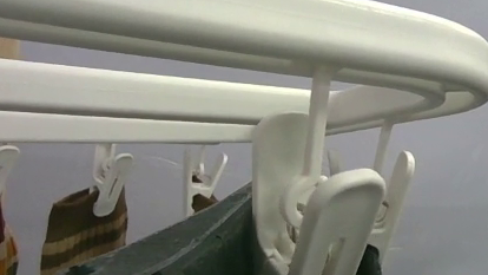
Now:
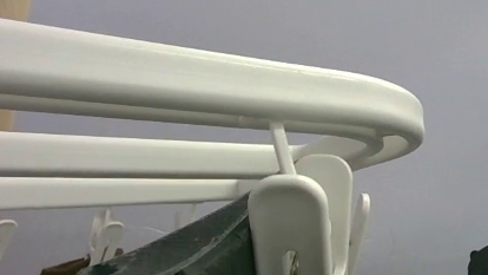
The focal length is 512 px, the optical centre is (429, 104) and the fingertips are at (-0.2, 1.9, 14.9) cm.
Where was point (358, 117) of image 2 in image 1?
[430, 69]
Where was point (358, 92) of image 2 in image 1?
[434, 39]
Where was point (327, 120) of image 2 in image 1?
[391, 71]
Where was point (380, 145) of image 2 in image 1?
[440, 100]
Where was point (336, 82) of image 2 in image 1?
[410, 24]
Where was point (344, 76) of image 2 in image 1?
[419, 17]
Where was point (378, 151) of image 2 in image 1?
[436, 106]
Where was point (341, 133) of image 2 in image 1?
[401, 86]
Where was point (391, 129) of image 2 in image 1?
[462, 84]
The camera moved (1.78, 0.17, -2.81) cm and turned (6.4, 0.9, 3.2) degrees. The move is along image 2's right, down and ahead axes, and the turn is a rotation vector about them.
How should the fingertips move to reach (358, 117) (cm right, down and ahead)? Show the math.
Match in image 1: (430, 69)
Lens distortion: small
Corrected for the turn = (430, 69) rotated by (-6.4, -0.9, -3.2) degrees = (422, 126)
Shift in x = 422 − 358 = 64 px
Pixels from centre = 422 − 429 = -7 px
Depth = (focal length × move right − pixels from centre × move ahead) ÷ shift = (512 × 1.78 − (-7) × (-2.81)) ÷ 64 = (911.36 − 19.67) ÷ 64 = 891.69 ÷ 64 = 13.9 cm
Right of the camera = (x − centre x) × depth ÷ focal length = (358 − 429) × 13.9 ÷ 512 = -1.9 cm
Down from the camera = (y − centre y) × depth ÷ focal length = (117 − 104) × 13.9 ÷ 512 = 0.4 cm
Offset = (right, down, depth) − fingertips = (-1.9, 0.4, 13.9) − (-0.2, 1.9, 14.9) = (-1.7, -1.5, -1.0) cm
If I closed now, would that point be between the fingertips? maybe
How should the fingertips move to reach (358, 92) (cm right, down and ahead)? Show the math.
Match in image 1: (434, 39)
Lens distortion: small
Corrected for the turn = (434, 39) rotated by (-6.4, -0.9, -3.2) degrees = (424, 97)
Shift in x = 424 − 358 = 66 px
Pixels from centre = 424 − 429 = -5 px
Depth = (focal length × move right − pixels from centre × move ahead) ÷ shift = (512 × 1.78 − (-5) × (-2.81)) ÷ 66 = (911.36 − 14.05) ÷ 66 = 897.31 ÷ 66 = 13.6 cm
Right of the camera = (x − centre x) × depth ÷ focal length = (358 − 429) × 13.6 ÷ 512 = -1.9 cm
Down from the camera = (y − centre y) × depth ÷ focal length = (92 − 104) × 13.6 ÷ 512 = -0.3 cm
Offset = (right, down, depth) − fingertips = (-1.9, -0.3, 13.6) − (-0.2, 1.9, 14.9) = (-1.7, -2.2, -1.3) cm
If I closed now, would that point be between the fingertips? no
